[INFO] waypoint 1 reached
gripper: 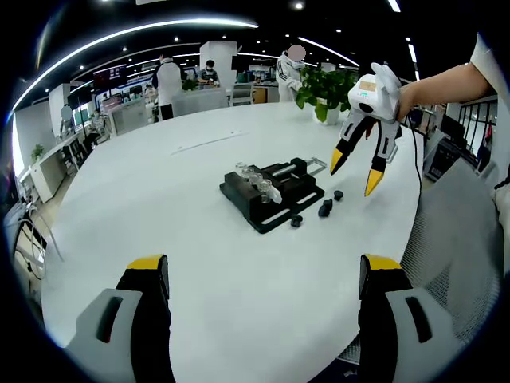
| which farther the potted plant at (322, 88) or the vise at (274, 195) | the potted plant |
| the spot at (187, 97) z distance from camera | 110.9 centimetres |
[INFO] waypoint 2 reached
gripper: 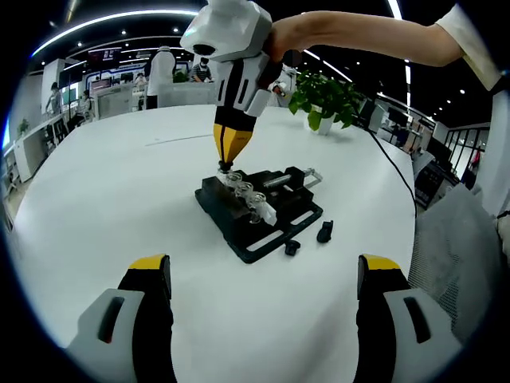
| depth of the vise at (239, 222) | 16.6 centimetres |
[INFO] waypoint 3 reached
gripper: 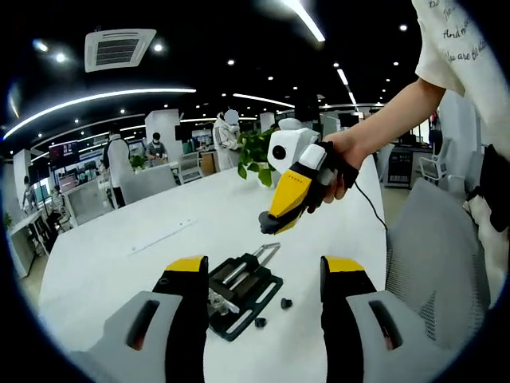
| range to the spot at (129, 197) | 95.5 centimetres |
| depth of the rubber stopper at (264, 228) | 12.9 centimetres |
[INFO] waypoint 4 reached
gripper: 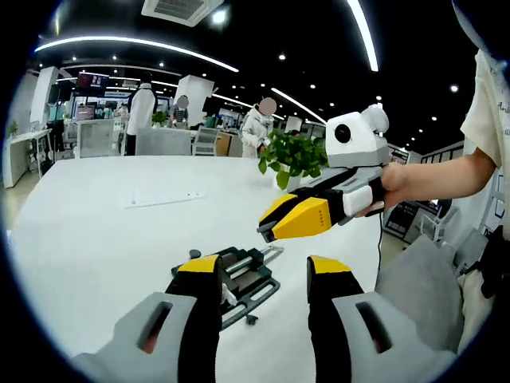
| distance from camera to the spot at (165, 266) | 24.5 centimetres |
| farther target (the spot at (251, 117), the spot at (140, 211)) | the spot at (251, 117) |
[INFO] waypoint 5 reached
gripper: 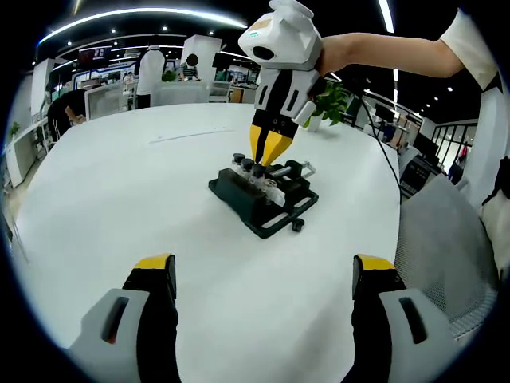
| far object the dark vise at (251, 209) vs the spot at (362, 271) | the dark vise at (251, 209) |
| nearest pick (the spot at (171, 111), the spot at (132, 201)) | the spot at (132, 201) |
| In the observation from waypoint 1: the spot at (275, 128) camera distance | 65.0 centimetres |
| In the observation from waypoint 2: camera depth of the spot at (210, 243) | 17.9 centimetres |
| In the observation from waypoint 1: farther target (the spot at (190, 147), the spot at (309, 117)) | the spot at (309, 117) |
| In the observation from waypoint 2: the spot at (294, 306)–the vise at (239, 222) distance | 10.2 centimetres |
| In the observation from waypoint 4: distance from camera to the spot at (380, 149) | 14.9 centimetres |
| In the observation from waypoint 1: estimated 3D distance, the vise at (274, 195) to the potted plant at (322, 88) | 65.8 centimetres |
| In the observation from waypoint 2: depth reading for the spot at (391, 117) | 314.6 centimetres |
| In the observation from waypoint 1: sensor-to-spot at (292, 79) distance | 127.0 centimetres |
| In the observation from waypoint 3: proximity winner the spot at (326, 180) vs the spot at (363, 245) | the spot at (326, 180) |
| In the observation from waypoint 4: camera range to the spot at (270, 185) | 87.8 centimetres |
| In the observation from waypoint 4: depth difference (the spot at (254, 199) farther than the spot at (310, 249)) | 24.6 centimetres |
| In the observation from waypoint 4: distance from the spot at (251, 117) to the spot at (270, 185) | 93.3 centimetres |
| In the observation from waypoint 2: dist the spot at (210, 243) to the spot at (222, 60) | 21.4 centimetres |
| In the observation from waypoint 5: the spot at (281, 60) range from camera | 14.2 centimetres |
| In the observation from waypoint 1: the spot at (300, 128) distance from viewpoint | 66.8 centimetres |
